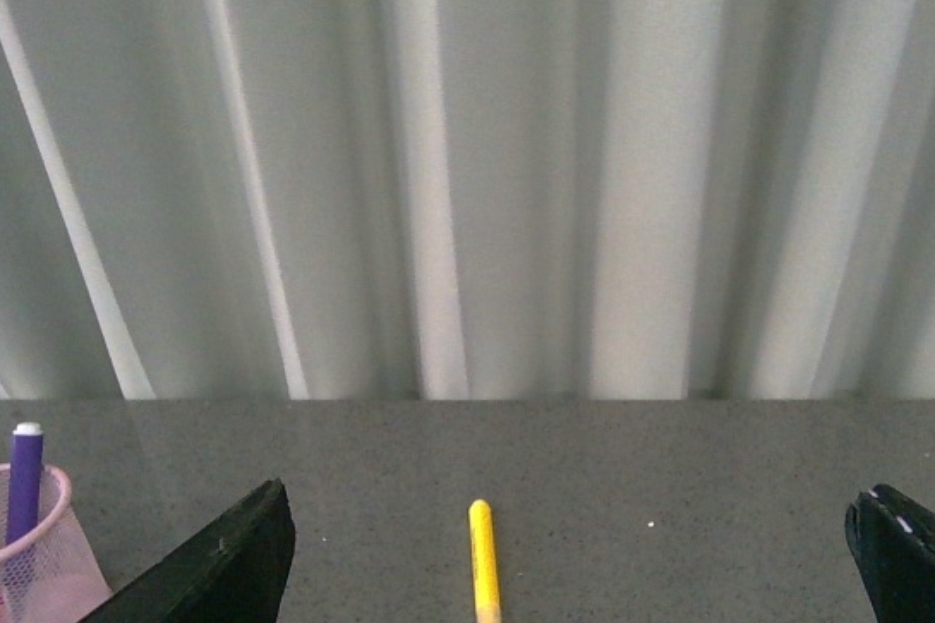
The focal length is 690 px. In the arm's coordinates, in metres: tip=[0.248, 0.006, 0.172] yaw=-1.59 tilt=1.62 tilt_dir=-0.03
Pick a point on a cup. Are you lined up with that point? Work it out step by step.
Cup: pixel (6, 594)
Going straight down, the gripper lands: below the picture
Offset right in the picture: about -0.277 m
Offset up in the picture: about 0.181 m
Picture right, in the arm's axes = (cos(yaw), sin(yaw)) = (cos(-1.59), sin(-1.59)) = (-0.019, -1.000)
Picture up, in the arm's axes = (-sin(yaw), cos(yaw)) = (1.000, -0.019)
Move = offset right * picture right + offset up * picture up = -0.277 * (-0.019, -1.000) + 0.181 * (1.000, -0.019) = (0.186, 0.274) m
Target = tip + move = (0.248, 0.006) + (0.186, 0.274) = (0.434, 0.280) m
Distance to move = sqrt(0.186^2 + 0.274^2) = 0.331 m
Lined up (within 0.02 m)? 0.331 >= 0.02, so no
